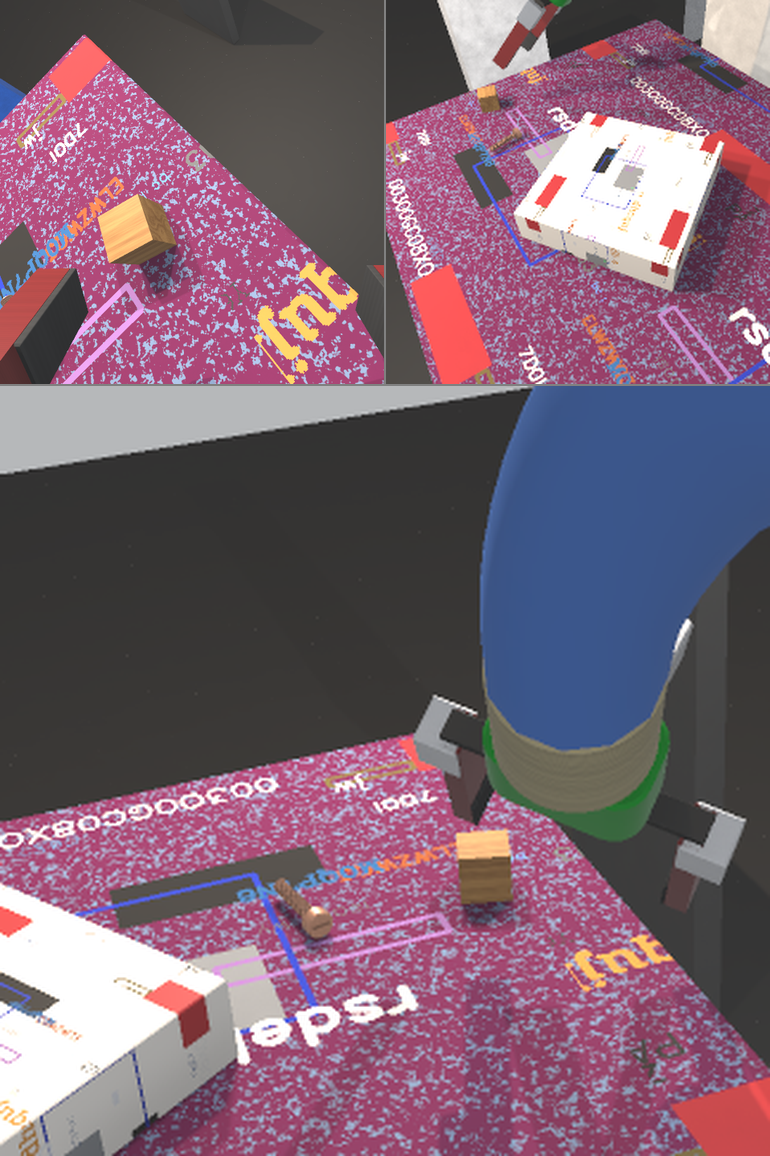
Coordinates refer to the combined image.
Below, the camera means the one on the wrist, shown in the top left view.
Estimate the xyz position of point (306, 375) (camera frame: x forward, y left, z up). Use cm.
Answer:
(12.1, -5.3, -8.4)

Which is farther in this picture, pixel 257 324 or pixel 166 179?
pixel 166 179

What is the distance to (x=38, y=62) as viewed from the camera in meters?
1.978

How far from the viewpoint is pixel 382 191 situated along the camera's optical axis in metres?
0.921

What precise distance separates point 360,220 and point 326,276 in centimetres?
96.2

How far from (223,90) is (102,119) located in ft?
3.922

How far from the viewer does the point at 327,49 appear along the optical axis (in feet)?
3.779

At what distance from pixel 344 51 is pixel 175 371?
1.375 metres

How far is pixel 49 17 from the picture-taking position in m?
2.089

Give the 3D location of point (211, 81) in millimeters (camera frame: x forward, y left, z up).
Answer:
(1349, -100, 554)

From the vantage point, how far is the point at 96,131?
21.8cm

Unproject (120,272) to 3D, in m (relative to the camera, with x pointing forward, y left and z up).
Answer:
(0.174, 0.045, -0.051)

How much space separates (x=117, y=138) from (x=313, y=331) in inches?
6.90

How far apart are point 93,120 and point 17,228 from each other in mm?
103

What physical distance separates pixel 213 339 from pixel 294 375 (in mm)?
42

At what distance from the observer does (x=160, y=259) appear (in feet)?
0.544

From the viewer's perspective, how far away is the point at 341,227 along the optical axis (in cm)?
94.2

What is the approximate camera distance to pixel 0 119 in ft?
5.987

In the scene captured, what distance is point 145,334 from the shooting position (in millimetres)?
156
